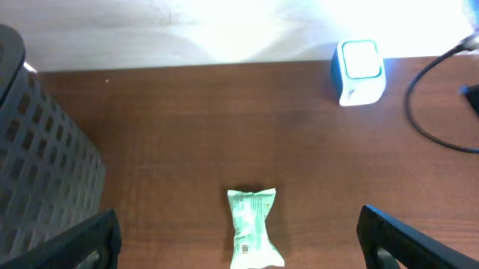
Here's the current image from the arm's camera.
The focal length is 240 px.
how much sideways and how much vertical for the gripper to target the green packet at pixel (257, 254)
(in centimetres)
Needs 2.6 centimetres to the right and 26.6 centimetres down to point at the green packet at pixel (257, 254).
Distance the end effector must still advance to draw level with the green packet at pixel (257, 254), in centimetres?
Around 19.0 centimetres forward.
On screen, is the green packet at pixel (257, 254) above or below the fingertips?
The green packet at pixel (257, 254) appears below the fingertips in the shot.
